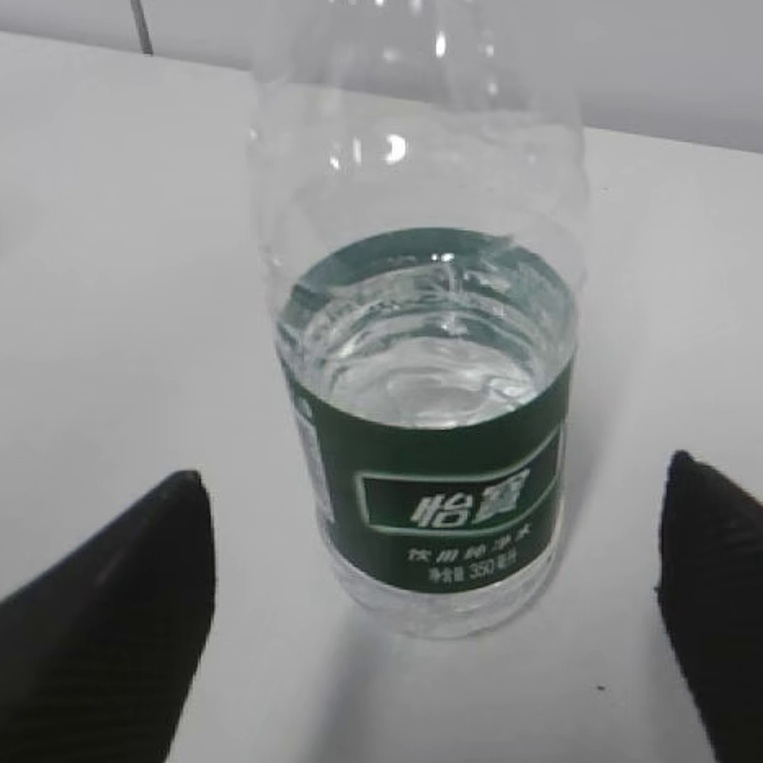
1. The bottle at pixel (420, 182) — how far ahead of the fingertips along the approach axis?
10.5 in more.
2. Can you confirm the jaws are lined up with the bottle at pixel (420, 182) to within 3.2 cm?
Yes
